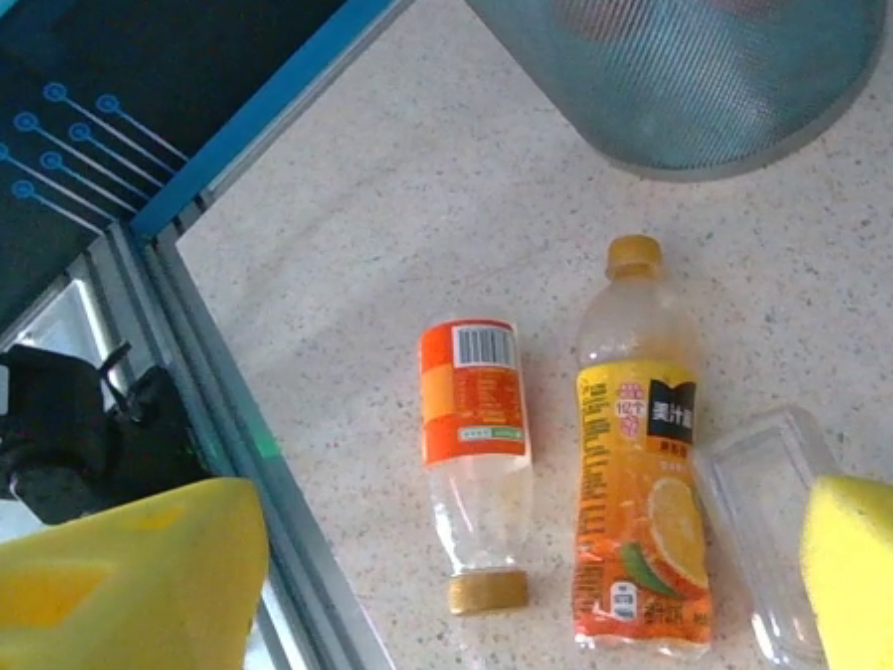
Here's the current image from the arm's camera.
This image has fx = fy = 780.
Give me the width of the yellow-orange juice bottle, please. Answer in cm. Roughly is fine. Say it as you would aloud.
Five centimetres.
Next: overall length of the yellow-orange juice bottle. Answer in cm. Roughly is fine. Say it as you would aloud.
Twenty centimetres.
